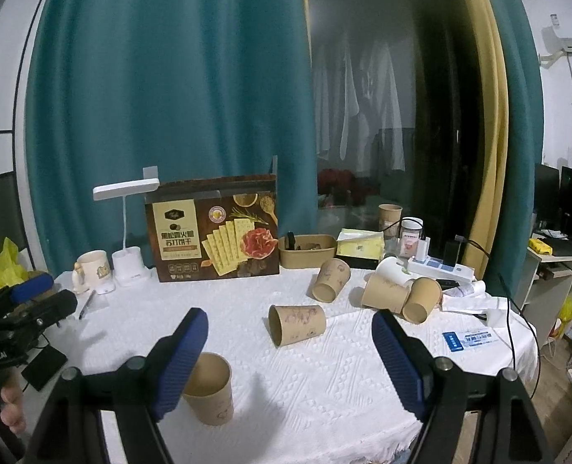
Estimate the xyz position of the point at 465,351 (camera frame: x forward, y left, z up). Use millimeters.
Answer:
(327, -315, -207)

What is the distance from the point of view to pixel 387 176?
1433 millimetres

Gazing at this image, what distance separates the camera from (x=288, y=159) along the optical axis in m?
0.661

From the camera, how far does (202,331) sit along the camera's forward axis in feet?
0.343

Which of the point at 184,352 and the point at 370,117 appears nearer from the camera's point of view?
the point at 184,352

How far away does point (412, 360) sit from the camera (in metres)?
0.072

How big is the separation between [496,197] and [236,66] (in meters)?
1.056

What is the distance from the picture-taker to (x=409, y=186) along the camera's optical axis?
1284mm

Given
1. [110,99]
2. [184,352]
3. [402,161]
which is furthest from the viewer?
[402,161]

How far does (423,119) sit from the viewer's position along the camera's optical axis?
3.617 feet

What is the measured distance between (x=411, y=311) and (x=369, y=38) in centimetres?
143.1

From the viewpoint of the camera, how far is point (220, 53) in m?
0.553

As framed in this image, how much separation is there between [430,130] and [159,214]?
4.102 feet

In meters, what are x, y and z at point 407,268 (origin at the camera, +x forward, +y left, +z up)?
(0.619, -0.324, -0.096)

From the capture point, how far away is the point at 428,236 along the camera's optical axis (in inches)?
46.42

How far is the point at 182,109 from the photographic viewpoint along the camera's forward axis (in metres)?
0.587

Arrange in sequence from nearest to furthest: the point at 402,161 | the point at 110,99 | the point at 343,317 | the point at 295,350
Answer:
1. the point at 295,350
2. the point at 343,317
3. the point at 110,99
4. the point at 402,161

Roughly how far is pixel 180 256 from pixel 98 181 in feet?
1.178

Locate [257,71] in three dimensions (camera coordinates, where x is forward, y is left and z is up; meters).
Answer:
(0.578, 0.076, 0.427)

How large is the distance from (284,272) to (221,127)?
434 mm

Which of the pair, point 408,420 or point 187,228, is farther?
point 187,228

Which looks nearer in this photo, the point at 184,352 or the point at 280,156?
the point at 184,352

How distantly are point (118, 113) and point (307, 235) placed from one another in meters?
0.670
